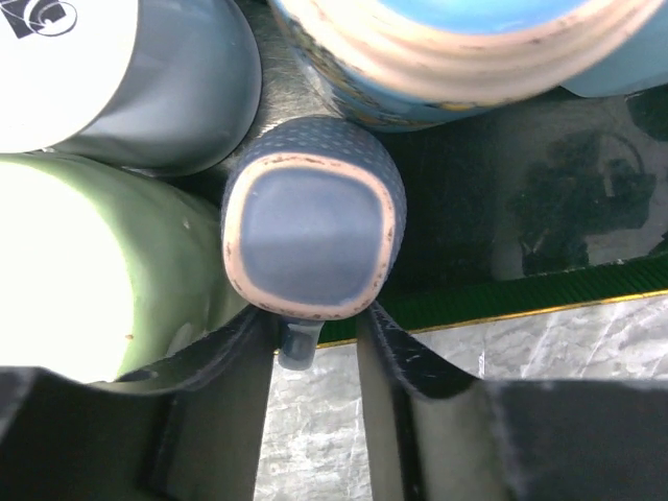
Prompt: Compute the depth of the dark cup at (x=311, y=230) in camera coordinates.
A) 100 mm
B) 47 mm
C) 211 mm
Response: A) 100 mm

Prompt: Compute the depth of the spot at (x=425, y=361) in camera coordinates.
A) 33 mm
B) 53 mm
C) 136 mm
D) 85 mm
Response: D) 85 mm

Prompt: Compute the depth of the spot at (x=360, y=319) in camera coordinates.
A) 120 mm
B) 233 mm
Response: A) 120 mm

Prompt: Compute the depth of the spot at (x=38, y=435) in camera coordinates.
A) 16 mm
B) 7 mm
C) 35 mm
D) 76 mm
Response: C) 35 mm

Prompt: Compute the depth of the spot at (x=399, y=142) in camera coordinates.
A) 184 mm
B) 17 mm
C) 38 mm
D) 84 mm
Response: A) 184 mm

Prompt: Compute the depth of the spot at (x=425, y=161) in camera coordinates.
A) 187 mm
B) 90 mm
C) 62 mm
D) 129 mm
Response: A) 187 mm

